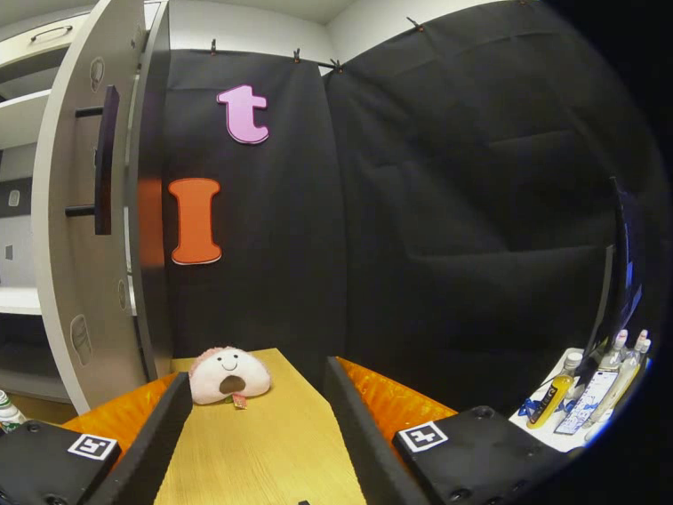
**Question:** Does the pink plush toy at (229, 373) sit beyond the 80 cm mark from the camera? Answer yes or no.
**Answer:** no

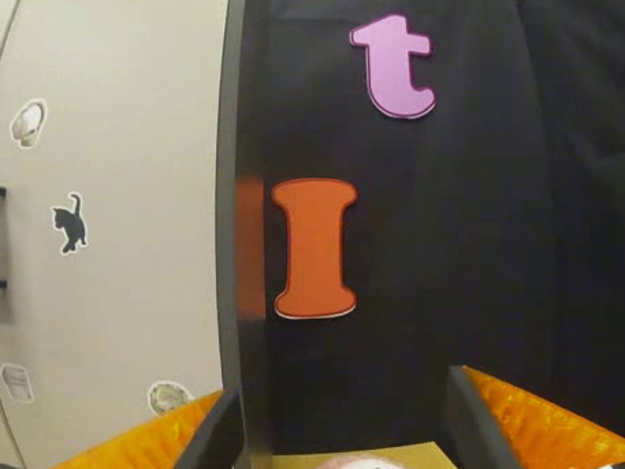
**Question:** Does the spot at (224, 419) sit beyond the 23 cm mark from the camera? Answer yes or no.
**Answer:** no

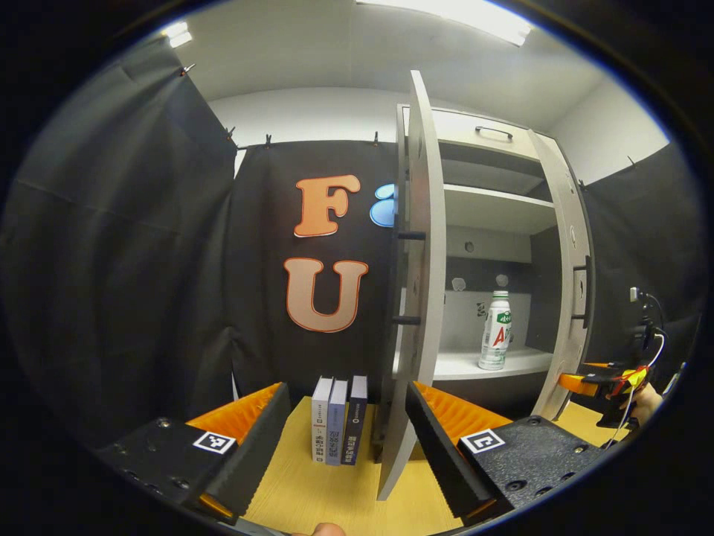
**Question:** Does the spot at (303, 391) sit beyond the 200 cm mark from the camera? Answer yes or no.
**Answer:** no

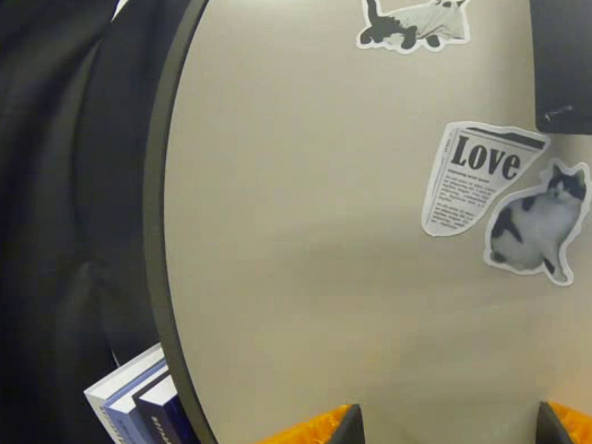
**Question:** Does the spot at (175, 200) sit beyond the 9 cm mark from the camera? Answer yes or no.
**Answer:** yes

